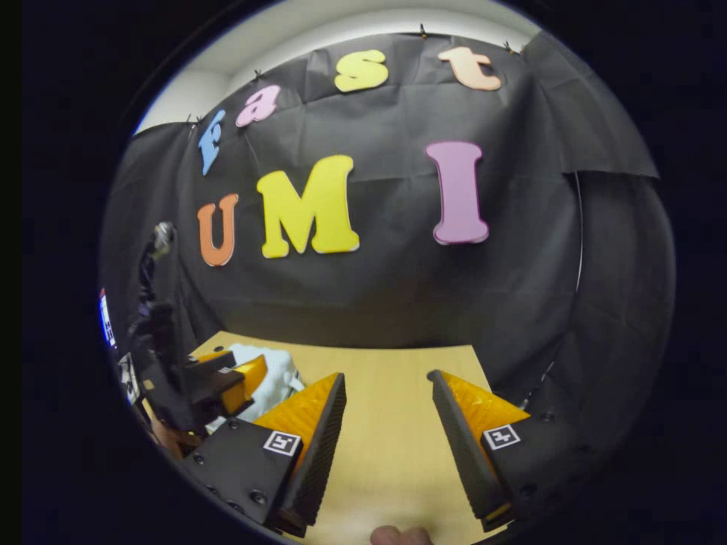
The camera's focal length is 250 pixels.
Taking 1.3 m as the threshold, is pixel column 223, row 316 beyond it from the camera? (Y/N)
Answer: N
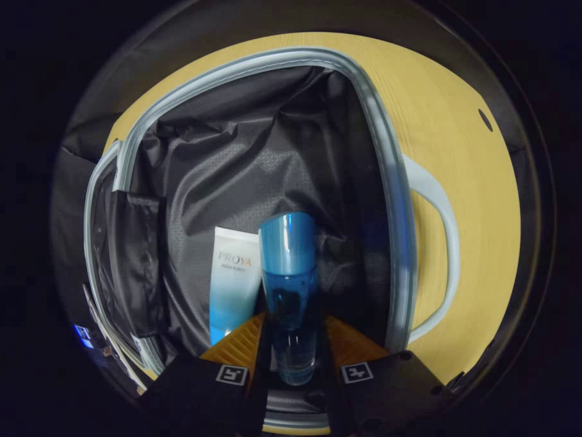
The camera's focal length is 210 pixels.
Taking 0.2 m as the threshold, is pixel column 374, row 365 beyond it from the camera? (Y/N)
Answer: N
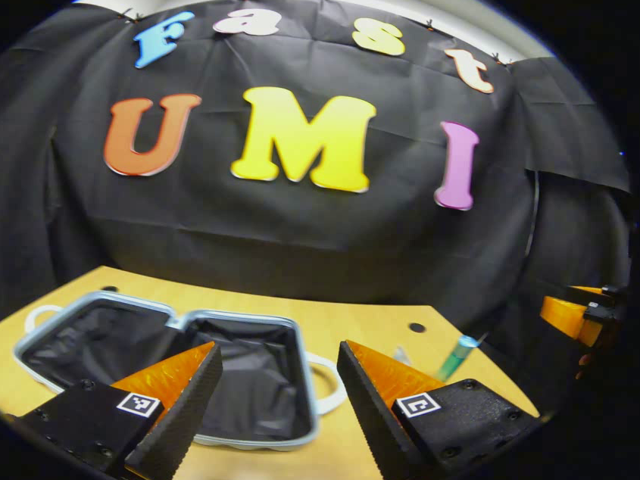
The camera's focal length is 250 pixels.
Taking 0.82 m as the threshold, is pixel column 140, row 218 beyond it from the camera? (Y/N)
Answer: N
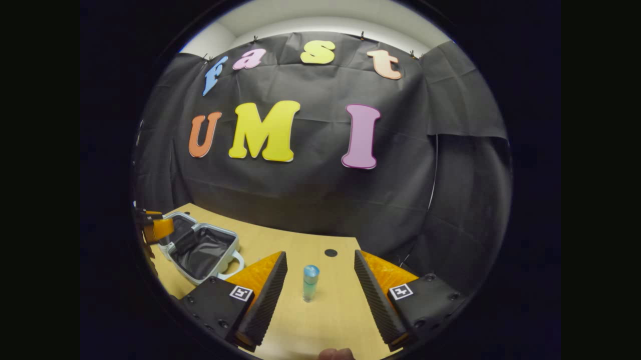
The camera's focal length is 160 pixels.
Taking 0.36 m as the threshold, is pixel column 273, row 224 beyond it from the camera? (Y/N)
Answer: Y
